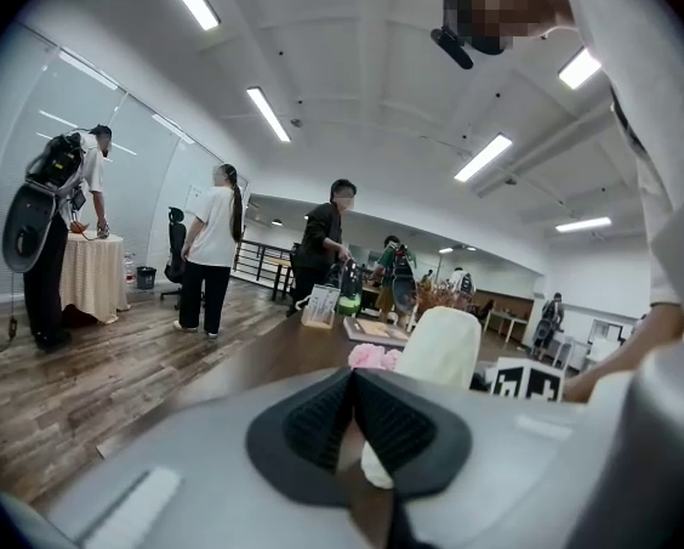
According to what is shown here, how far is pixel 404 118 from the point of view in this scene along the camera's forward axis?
2.452m

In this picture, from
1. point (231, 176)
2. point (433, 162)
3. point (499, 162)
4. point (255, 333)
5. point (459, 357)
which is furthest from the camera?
point (433, 162)

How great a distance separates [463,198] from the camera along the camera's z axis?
3.455 m

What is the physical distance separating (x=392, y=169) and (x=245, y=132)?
3152mm

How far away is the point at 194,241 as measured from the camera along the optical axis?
1.286m

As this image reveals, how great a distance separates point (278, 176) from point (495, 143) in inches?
157.57

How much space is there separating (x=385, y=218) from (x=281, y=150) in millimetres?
2897

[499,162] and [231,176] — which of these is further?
[499,162]

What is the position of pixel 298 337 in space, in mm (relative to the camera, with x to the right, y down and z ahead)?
(-120, 174, 488)

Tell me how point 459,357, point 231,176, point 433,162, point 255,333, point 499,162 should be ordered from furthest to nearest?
1. point 433,162
2. point 499,162
3. point 255,333
4. point 231,176
5. point 459,357

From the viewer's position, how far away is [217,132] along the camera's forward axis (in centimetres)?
236.9

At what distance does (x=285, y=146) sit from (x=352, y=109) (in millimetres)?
1864

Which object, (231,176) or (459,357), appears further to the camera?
(231,176)

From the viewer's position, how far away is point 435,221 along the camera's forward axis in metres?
3.537

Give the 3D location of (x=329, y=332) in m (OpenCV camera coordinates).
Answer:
(-0.042, 0.187, 0.577)

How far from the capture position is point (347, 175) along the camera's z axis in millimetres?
3646

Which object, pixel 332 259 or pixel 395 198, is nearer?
pixel 332 259

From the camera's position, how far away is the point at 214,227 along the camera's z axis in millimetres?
1323

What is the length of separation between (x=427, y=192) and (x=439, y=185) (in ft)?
1.176

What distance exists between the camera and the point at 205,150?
2305 millimetres

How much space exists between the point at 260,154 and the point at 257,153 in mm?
104

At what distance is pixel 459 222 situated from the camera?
11.461 feet

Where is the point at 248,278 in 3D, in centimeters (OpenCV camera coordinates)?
(-227.4, 9.9, 417.5)
